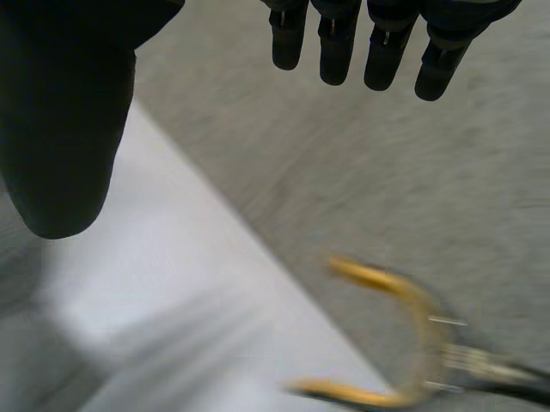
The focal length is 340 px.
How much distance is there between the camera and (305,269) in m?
0.662

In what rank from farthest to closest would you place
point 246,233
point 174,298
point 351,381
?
point 246,233 > point 351,381 > point 174,298

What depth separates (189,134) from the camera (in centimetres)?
76.8

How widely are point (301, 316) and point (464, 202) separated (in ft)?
1.075

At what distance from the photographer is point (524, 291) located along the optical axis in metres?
0.516

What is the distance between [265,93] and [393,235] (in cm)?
37.2

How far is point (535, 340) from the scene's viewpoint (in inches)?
20.14

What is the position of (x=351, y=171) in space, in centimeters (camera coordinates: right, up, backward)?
(14.5, 5.9, -62.1)

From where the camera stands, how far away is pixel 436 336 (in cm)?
56.8

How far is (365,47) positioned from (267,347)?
20.69 inches

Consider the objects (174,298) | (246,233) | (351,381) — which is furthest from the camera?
(246,233)

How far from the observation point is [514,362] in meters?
0.520

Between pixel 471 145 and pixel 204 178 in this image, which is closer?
pixel 471 145

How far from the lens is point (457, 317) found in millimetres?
555

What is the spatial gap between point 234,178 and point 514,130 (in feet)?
1.646

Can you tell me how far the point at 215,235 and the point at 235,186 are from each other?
0.540 feet

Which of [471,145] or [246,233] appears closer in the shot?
[471,145]

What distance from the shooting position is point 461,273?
0.551 metres

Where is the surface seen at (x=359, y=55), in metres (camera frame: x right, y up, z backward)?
(0.158, 0.267, -0.608)

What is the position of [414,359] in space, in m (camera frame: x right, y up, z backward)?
(0.248, -0.271, -0.584)

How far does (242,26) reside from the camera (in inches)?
27.72

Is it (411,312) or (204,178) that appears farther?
(204,178)

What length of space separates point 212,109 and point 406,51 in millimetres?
400
